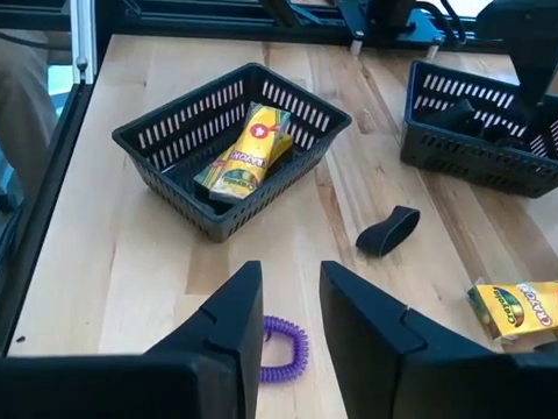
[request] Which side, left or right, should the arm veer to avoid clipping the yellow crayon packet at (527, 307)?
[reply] Left
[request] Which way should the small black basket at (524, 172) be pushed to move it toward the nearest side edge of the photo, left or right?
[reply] Right
